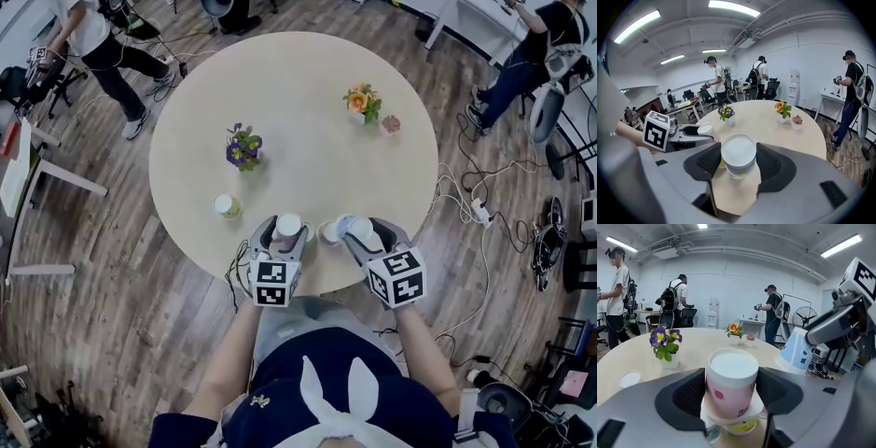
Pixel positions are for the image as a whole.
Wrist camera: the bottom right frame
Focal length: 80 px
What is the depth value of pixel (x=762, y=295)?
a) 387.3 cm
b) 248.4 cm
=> b
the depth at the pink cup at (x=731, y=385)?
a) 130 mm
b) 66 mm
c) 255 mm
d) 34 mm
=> b
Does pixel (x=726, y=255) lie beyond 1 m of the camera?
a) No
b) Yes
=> b
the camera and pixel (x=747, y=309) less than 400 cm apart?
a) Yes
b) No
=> a
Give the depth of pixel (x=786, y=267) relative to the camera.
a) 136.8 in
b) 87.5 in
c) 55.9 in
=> b
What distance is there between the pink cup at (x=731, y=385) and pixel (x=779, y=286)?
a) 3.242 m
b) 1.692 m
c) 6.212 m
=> a
